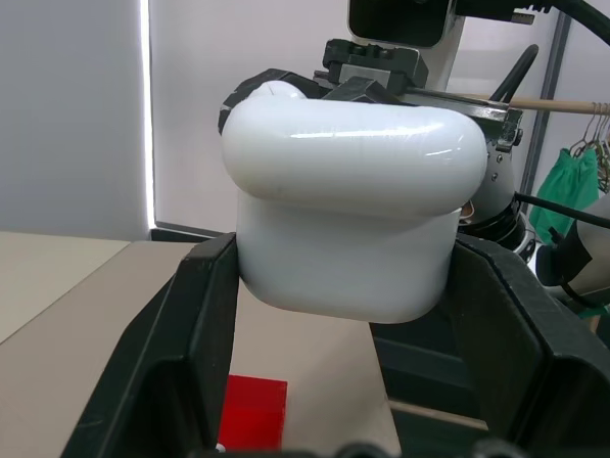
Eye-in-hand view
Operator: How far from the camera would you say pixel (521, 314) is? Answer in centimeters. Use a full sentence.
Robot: Pixel (521, 314) appears at a camera distance of 6.6 cm.
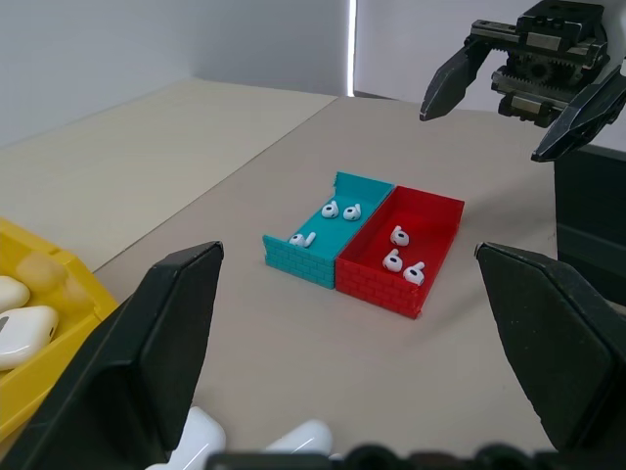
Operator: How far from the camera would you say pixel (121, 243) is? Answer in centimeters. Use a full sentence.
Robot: Pixel (121, 243) appears at a camera distance of 37.3 cm.
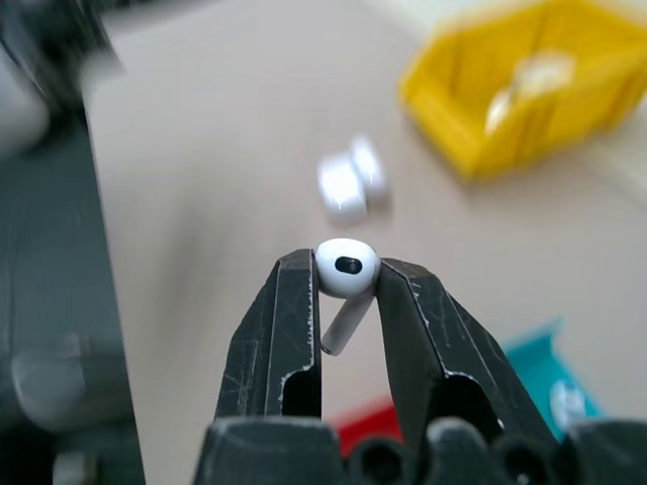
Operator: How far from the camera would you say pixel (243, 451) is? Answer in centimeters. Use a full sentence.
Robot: Pixel (243, 451) appears at a camera distance of 4.6 cm.
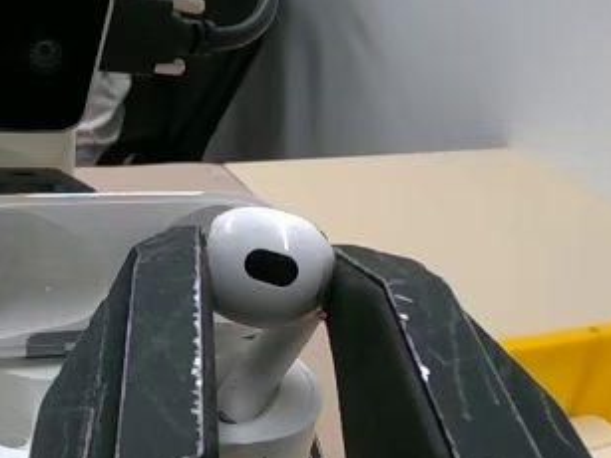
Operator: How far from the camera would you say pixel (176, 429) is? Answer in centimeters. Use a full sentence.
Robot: Pixel (176, 429) appears at a camera distance of 6.1 cm.
